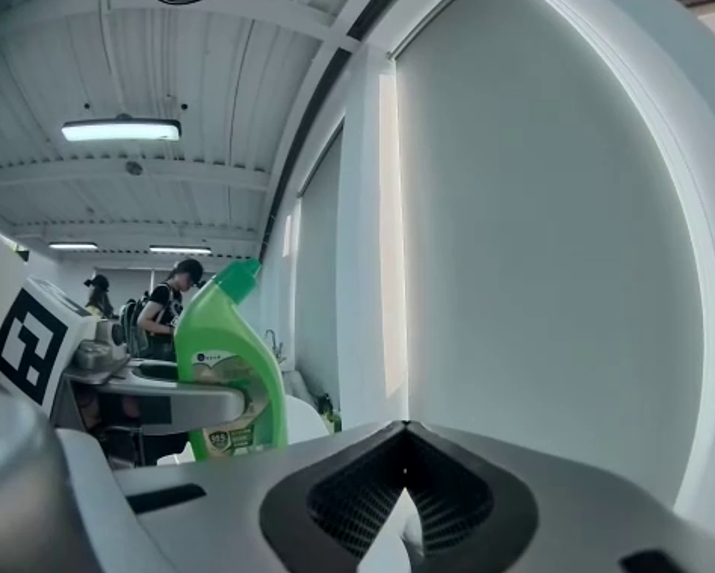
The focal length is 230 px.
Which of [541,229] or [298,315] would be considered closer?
[541,229]

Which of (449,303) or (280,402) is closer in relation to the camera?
(280,402)

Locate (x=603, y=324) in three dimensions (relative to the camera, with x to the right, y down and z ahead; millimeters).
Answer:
(410, 52, 245)

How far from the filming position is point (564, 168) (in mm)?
325

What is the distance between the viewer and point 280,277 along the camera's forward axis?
7.792ft

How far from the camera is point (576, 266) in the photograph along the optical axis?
30.1 cm

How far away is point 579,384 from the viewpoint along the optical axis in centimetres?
26.3

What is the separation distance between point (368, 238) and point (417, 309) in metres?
0.29

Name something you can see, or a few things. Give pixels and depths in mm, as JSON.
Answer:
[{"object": "bottle", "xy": [229, 371], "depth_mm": 156}]

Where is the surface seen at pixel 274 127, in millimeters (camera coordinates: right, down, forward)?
(-838, -1513, 2008)

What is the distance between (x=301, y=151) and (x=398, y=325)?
207.6 centimetres

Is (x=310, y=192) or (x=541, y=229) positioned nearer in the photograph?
(x=541, y=229)

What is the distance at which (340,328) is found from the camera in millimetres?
819

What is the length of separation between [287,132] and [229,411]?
2.33m

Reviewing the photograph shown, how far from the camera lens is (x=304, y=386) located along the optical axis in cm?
141.6

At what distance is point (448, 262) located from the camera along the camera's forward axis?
600 mm

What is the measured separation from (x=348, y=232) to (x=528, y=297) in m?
0.63

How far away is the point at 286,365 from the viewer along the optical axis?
153.6cm
